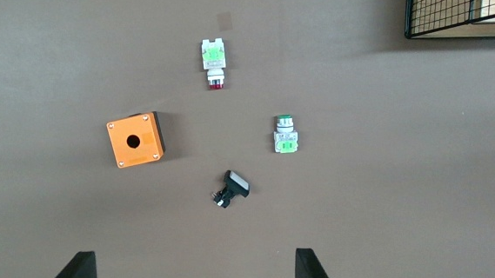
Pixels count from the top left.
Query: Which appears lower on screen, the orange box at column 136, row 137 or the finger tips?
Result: The finger tips
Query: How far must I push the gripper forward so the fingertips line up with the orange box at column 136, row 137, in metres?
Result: About 0.389 m
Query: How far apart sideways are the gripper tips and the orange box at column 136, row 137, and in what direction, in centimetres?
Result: 12.6 cm to the left
